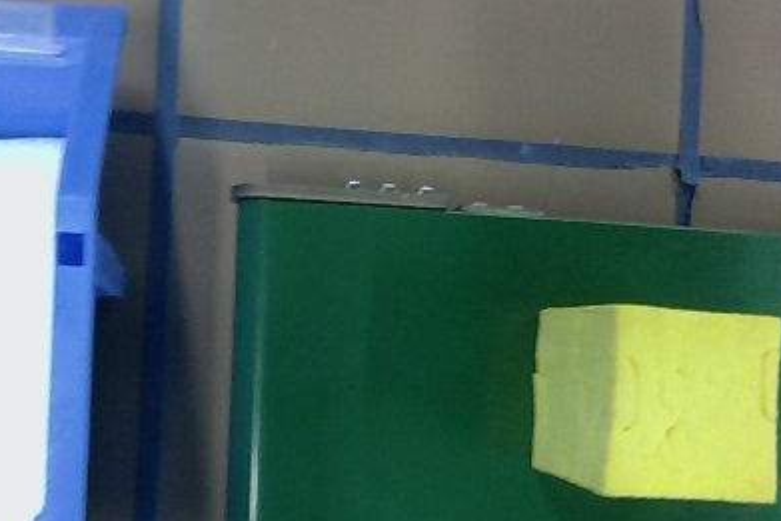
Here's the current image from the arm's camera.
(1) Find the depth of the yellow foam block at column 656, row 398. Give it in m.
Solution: The camera is 0.297 m from the yellow foam block at column 656, row 398.
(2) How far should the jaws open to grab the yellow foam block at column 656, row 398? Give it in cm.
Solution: Best guess: 8.1 cm.
